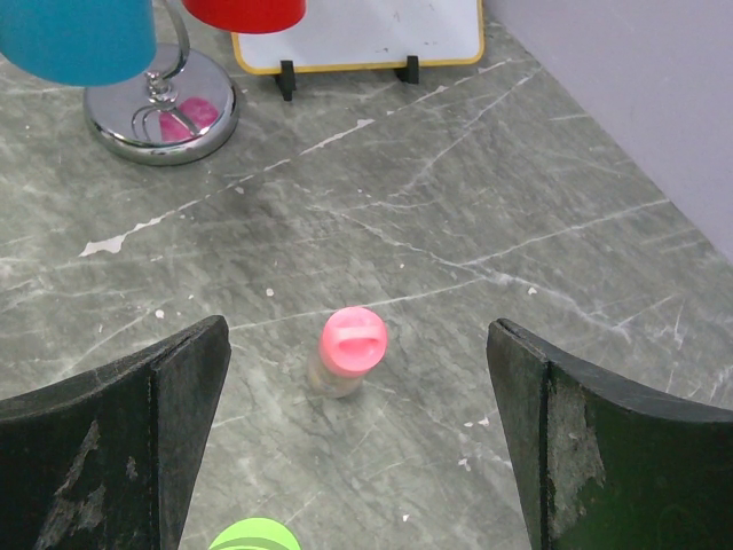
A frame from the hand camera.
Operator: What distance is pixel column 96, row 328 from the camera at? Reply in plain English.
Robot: Roughly 37.0 centimetres from the viewpoint.
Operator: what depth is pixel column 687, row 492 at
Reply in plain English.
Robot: Looks like 6.0 centimetres.
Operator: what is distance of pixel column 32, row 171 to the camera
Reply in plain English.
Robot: About 41.1 centimetres.
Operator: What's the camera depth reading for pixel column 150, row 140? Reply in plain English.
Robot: That's 42.6 centimetres.
